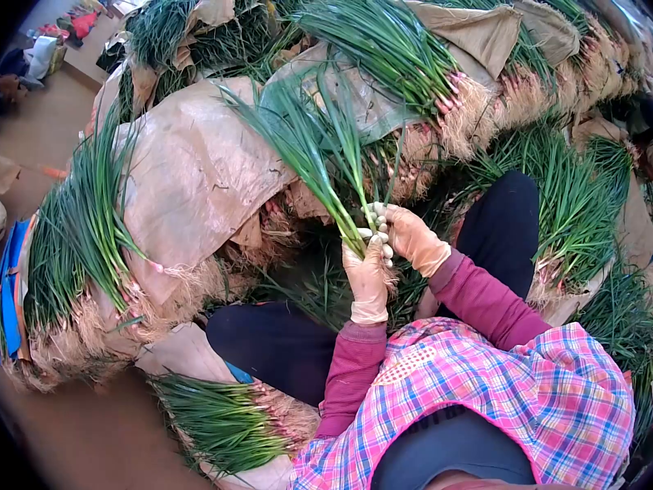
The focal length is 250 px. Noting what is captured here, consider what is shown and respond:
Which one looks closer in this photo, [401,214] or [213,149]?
[401,214]

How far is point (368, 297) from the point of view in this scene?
377 millimetres

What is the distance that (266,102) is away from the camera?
20.80 inches

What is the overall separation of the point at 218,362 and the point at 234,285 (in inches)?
10.51

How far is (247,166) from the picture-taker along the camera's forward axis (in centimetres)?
49.3

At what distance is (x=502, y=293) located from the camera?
333 millimetres

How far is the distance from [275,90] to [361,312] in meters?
0.55

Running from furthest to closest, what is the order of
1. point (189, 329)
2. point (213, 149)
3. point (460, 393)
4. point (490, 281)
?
point (189, 329), point (213, 149), point (490, 281), point (460, 393)

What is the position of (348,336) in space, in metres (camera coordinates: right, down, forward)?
(0.034, 0.145, 0.379)

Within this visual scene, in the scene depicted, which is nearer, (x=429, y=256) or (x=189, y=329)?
(x=429, y=256)

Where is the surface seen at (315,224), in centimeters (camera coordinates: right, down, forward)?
(-2.6, -4.9, 59.3)

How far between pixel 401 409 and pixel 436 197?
577mm

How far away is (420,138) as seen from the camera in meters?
0.52

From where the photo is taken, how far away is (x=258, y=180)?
49.3 centimetres

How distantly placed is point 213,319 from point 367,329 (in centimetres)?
25.1

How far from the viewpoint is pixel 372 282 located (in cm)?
37.7

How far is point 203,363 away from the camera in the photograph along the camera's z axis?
65.5 cm

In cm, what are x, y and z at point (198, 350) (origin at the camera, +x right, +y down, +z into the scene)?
(-40.0, 32.6, 65.7)

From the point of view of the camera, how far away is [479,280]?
0.35 m

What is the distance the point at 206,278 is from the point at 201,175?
0.24 meters

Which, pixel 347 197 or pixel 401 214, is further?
pixel 347 197

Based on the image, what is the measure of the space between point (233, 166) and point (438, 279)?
457mm

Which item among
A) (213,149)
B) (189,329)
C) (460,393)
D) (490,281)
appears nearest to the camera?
(460,393)
